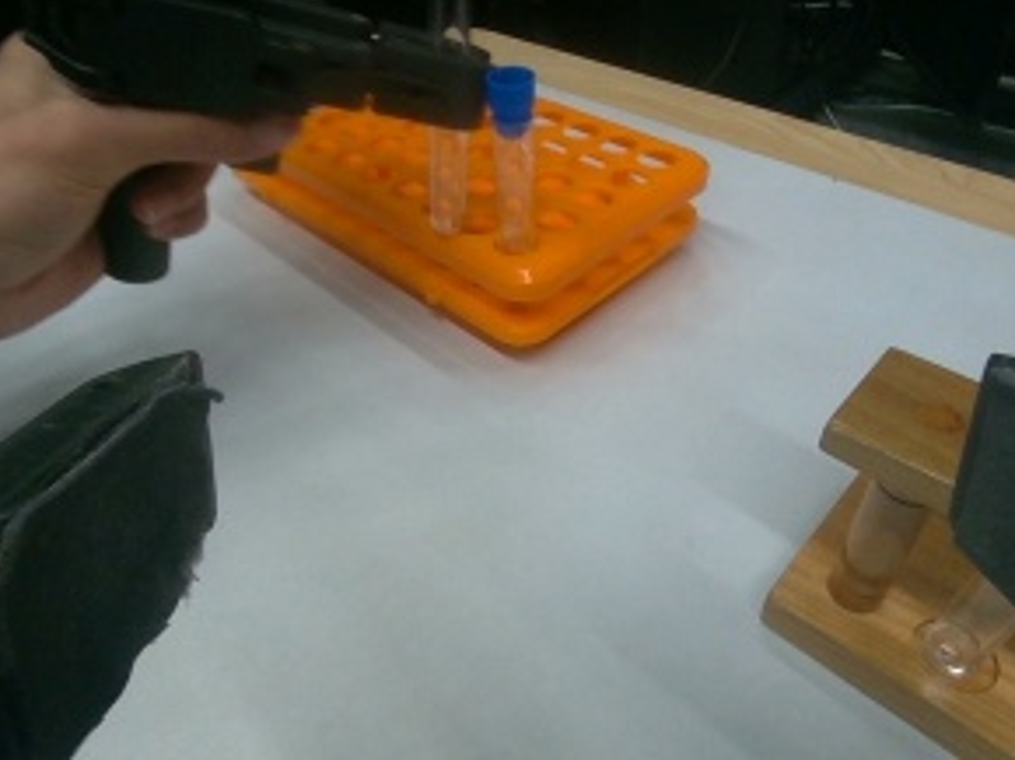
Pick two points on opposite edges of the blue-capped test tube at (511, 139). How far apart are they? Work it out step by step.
True size ≈ 6.8 cm
Opposite edges: (511, 68), (511, 253)
Size in the image = 253 − 68 = 185 px
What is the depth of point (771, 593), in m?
0.213
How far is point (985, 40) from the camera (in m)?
1.456
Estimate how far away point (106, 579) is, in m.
0.068
